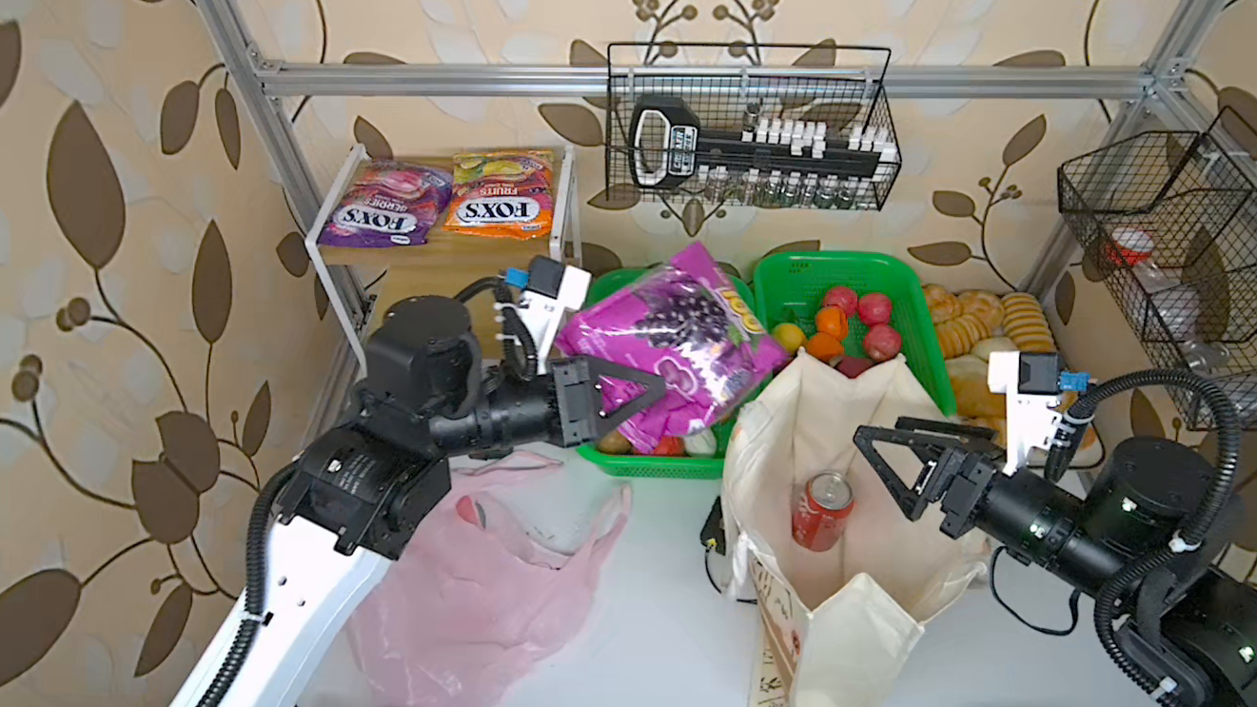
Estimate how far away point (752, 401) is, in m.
0.763
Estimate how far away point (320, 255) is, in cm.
81.5
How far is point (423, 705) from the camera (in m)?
0.748
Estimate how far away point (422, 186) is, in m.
0.864
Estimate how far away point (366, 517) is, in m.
0.429
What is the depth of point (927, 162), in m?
1.050
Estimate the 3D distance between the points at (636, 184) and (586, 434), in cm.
45.9
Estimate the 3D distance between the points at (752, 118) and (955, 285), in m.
0.588
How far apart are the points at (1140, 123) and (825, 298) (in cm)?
48.2
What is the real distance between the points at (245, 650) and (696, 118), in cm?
69.2
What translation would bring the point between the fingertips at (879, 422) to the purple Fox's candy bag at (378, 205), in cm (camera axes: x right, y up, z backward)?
-51.9, 24.5, -25.8
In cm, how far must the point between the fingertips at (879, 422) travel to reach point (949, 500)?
8.1
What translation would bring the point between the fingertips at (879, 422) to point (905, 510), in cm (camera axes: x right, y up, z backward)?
-0.7, -5.8, 7.7
